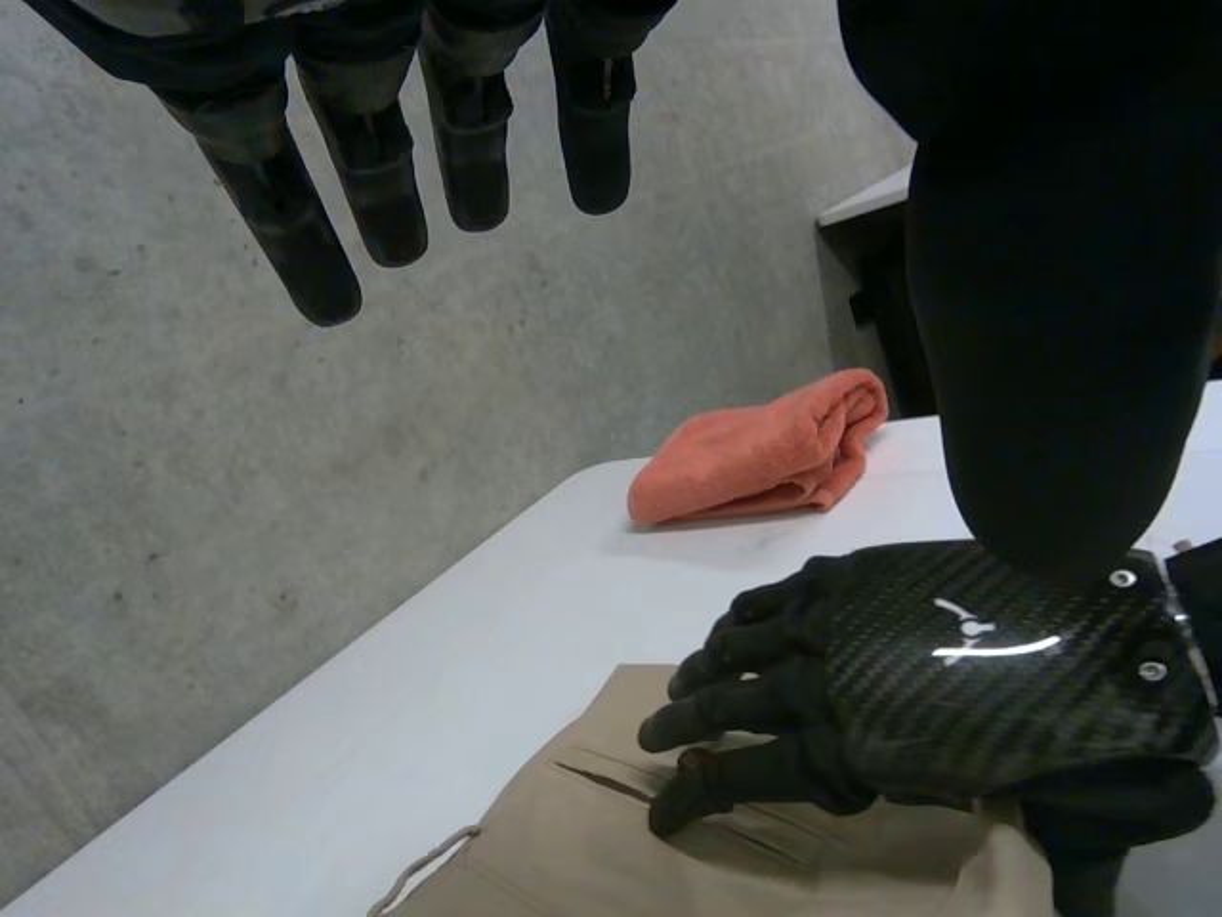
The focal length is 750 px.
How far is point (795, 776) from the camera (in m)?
0.235
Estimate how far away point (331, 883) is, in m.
0.412
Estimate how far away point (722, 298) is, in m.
1.358
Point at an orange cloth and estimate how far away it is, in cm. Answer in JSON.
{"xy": [764, 461], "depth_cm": 61.3}
